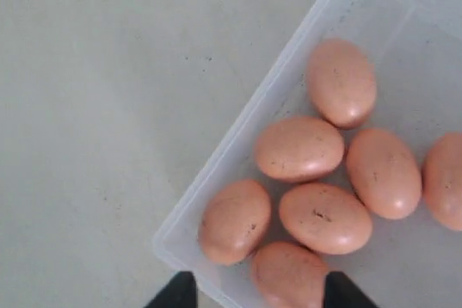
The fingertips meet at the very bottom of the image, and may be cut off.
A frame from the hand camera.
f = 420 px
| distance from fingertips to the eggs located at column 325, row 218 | 13.5 cm |
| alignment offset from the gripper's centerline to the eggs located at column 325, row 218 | 3.8 cm right and 3.1 cm down |
